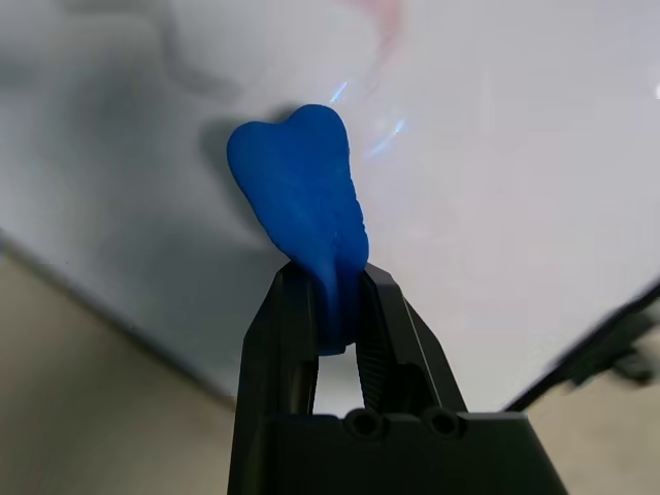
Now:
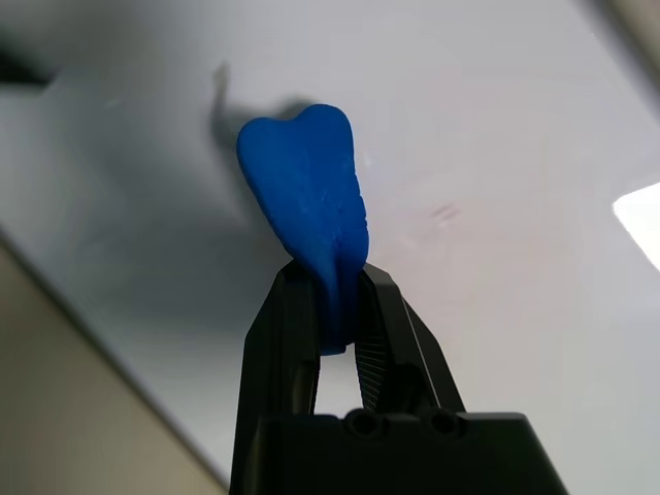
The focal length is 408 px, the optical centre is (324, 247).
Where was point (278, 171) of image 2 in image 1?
moved
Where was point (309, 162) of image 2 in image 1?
moved
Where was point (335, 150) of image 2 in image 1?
moved
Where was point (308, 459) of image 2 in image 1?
on the gripper
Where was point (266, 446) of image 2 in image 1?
on the gripper
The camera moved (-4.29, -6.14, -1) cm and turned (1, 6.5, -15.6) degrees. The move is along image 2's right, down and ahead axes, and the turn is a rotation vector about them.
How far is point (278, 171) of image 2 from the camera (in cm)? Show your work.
Same point in image 1: it moved, so can't triangulate
Depth by eye ≈ 11.1 cm
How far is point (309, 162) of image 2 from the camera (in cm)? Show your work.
Same point in image 1: it moved, so can't triangulate
Depth by eye ≈ 11.5 cm
